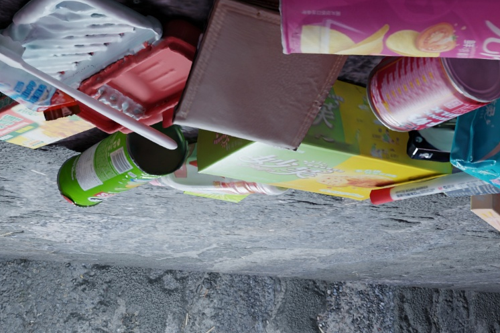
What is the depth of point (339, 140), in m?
0.579
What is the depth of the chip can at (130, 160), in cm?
72.8
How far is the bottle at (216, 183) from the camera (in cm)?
74.2
